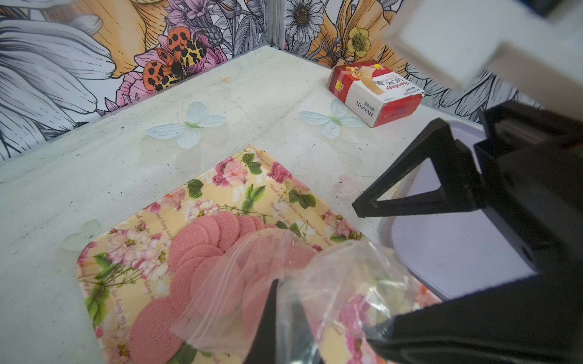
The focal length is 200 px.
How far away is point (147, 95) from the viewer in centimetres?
40.7

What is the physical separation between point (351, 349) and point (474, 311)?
140 mm

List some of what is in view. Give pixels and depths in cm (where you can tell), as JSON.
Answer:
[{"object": "clear ziploc bag", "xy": [331, 277]}, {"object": "floral tray", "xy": [132, 283], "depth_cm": 18.5}]

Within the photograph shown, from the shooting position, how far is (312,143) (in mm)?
323

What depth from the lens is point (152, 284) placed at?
185 millimetres

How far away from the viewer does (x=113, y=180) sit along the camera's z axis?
10.04 inches

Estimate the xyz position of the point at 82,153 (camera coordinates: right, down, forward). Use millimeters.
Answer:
(-276, -28, 278)

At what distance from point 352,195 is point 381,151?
10.5 cm

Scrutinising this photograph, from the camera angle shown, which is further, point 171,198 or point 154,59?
point 154,59

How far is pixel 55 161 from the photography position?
0.876 ft

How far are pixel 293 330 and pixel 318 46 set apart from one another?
0.642 m

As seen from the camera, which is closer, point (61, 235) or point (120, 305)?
point (120, 305)

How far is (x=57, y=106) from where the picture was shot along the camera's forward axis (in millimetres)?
304

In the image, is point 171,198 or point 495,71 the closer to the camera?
point 495,71

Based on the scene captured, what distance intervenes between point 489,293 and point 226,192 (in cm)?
23.4

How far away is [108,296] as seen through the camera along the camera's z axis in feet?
0.580

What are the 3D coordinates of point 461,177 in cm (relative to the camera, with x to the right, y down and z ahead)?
(11.8, 0.1, 13.7)

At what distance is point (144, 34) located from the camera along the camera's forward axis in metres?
0.355
